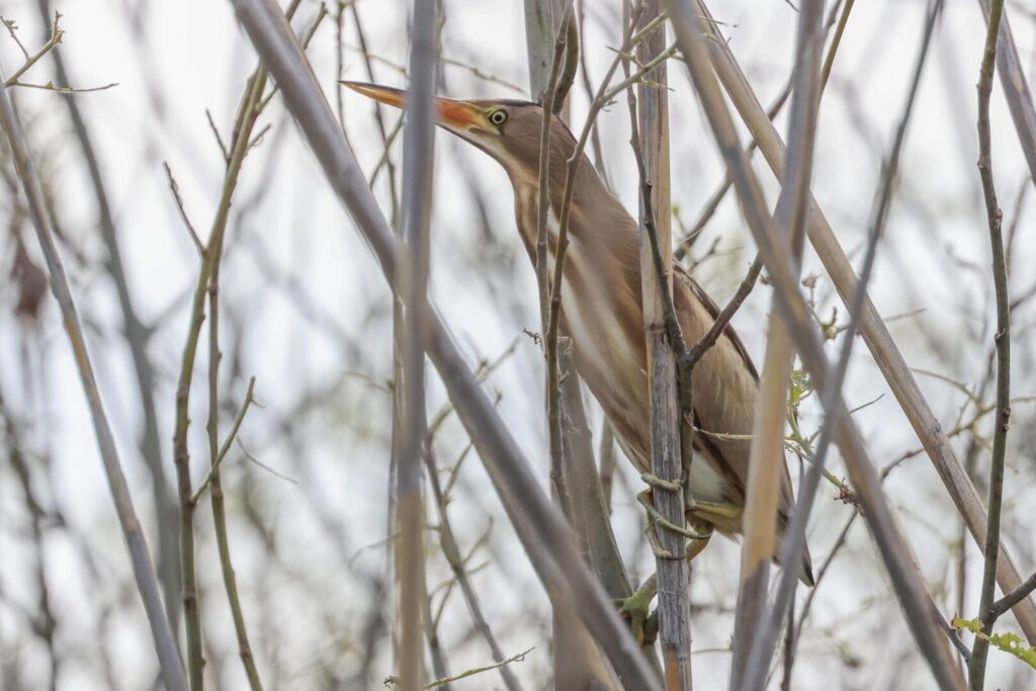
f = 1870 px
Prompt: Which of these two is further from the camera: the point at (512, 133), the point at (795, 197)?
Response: The point at (512, 133)

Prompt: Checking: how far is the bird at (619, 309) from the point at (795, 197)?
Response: About 0.279 m

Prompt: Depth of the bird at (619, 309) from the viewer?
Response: About 0.722 m

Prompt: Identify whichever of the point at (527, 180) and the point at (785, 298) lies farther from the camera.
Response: The point at (527, 180)

